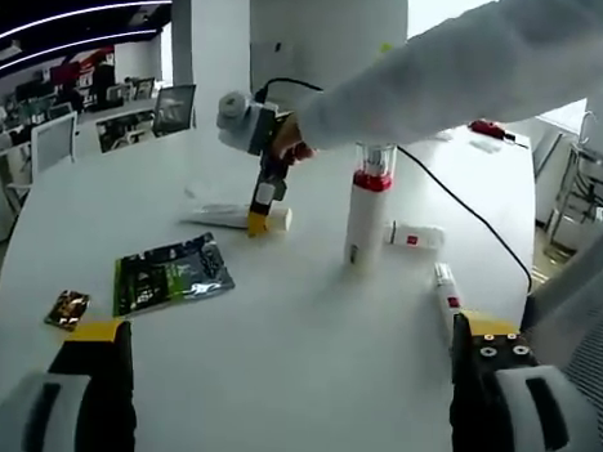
distance camera to the white table @ (302, 375) (m)	0.224
measured depth of point (352, 22) (m)	2.245
more remote of point (508, 310) and point (437, 17)	point (437, 17)
point (222, 263) or point (146, 103) in front	point (222, 263)
viewer distance to point (88, 271) (m)	0.307
point (339, 159) depth (m)	0.705
